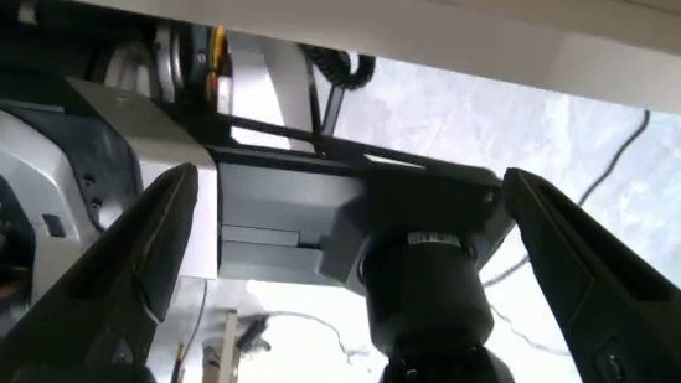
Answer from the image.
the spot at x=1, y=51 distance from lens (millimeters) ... 290
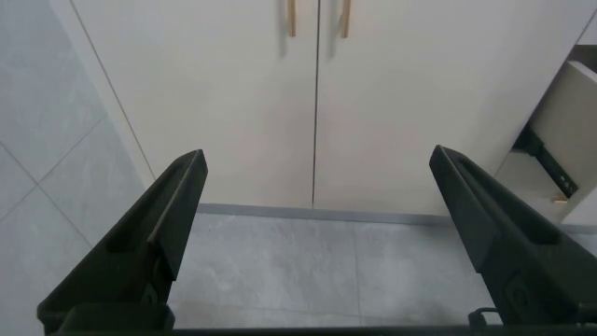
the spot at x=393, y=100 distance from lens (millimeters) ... 575
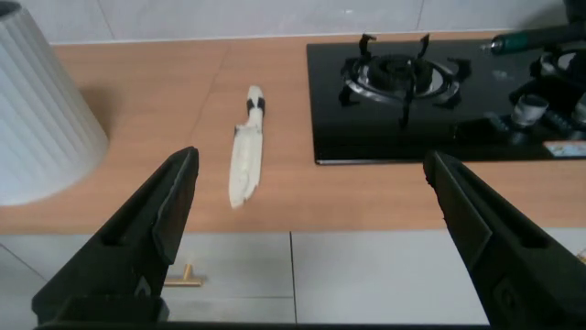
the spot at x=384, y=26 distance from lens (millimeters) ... 772
